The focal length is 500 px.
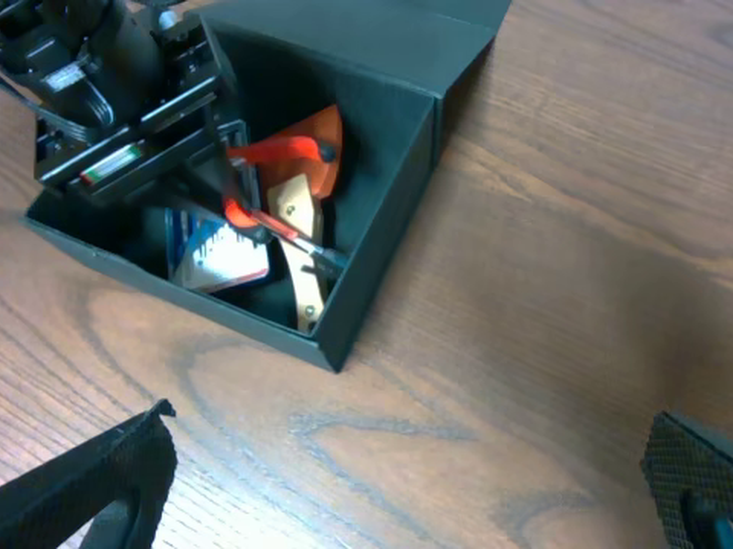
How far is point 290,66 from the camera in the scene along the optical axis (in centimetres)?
36.2

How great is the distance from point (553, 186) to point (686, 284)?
0.397ft

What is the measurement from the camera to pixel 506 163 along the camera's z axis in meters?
0.392

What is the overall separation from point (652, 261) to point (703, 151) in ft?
0.390

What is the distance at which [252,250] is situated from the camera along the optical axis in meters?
0.347

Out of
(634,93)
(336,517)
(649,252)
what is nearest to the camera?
(336,517)

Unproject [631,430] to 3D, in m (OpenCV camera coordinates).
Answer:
(0.171, 0.101, 0.306)

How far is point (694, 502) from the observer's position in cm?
7.6

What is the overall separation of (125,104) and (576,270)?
0.978 ft

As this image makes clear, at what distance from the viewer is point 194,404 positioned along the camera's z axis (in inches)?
13.07

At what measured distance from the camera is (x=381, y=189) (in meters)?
0.387

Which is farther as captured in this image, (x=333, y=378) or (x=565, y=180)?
(x=565, y=180)

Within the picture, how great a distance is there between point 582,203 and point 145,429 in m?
0.360

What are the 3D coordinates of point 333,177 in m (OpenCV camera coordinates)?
(-0.023, -0.070, 0.361)

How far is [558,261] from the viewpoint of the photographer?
0.356 m

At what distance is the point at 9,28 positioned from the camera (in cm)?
19.7

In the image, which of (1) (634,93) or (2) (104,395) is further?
(1) (634,93)
